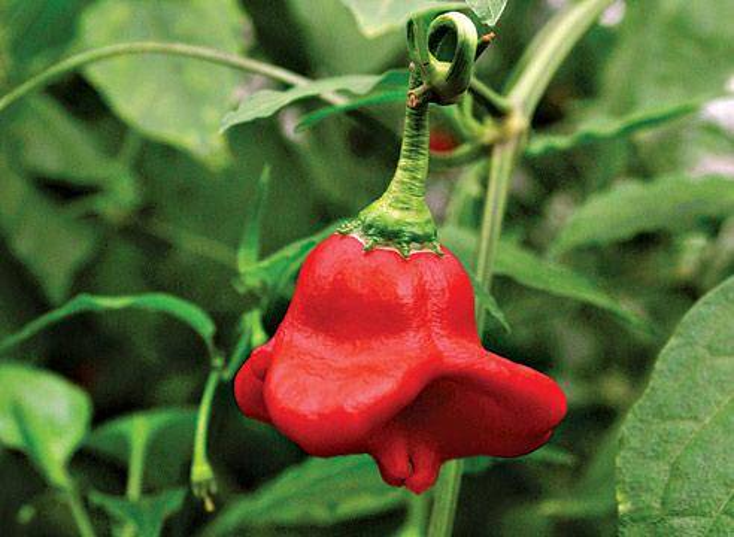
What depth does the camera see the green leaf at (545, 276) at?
Somewhere near 39.0 cm.
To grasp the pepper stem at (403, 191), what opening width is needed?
That'd be about 0.7 cm.
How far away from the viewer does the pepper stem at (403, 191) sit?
Depth: 31.1 cm.
